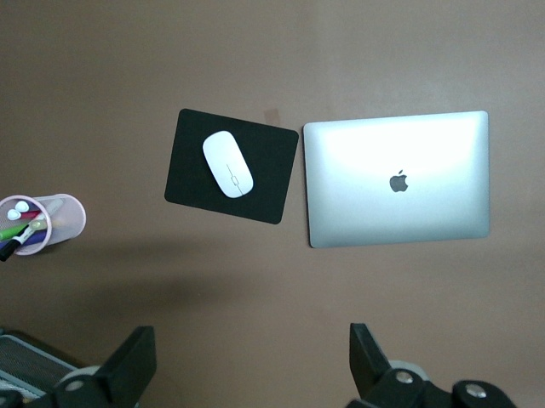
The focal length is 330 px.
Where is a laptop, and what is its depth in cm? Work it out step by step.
Location: (390, 180)
Edges: (307, 185), (488, 173)
Apparent span = √((488 − 307)² + (185 − 173)²) = 181 px
Real span ≈ 30.0 cm
Distance = focal length × real span ÷ apparent span = 330 × 30.0 ÷ 181 = 54.7 cm
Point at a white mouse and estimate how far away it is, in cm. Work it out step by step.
Location: (226, 161)
Edges: (213, 134), (243, 195)
Apparent span = √((243 − 213)² + (195 − 134)²) = 68 px
Real span ≈ 11.0 cm
Distance = focal length × real span ÷ apparent span = 330 × 11.0 ÷ 68 = 53.4 cm
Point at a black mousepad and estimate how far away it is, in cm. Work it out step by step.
Location: (267, 146)
Edges: (171, 154), (289, 178)
Apparent span = √((289 − 171)² + (178 − 154)²) = 120 px
Real span ≈ 20.4 cm
Distance = focal length × real span ÷ apparent span = 330 × 20.4 ÷ 120 = 56.1 cm
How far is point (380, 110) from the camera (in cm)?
54.3
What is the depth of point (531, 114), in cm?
53.5
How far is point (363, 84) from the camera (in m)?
0.54
